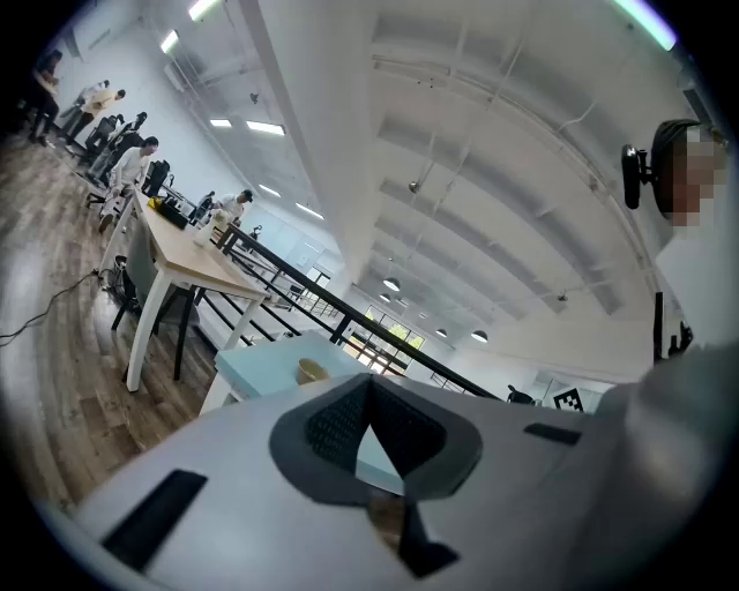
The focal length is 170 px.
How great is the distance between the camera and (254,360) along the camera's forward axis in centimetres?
37.5

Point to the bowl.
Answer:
(308, 369)

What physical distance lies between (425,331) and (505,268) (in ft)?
13.835

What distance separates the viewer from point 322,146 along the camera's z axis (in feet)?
6.166

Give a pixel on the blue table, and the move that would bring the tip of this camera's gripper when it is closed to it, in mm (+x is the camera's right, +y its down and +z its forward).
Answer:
[254,367], offset (-282, 130, 241)

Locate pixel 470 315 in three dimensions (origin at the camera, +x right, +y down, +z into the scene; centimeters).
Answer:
(367.5, 91.6, 584.2)

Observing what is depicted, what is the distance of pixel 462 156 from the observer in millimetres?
2131

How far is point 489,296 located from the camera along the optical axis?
481.3cm

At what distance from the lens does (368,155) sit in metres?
2.796

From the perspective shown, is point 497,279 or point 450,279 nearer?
point 497,279

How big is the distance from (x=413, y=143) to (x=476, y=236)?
2553 millimetres

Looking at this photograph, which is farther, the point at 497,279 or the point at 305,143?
the point at 497,279

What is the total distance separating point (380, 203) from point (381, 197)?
0.248 meters

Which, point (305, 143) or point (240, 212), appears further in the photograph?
point (240, 212)

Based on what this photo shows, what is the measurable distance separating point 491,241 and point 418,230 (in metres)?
1.933

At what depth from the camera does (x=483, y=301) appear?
5.266m

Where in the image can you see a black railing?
(290, 276)

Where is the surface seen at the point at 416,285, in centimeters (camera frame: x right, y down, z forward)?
(174.6, -19.4, 646.6)

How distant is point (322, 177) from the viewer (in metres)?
2.355

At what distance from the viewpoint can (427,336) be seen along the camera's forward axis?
7.177 m
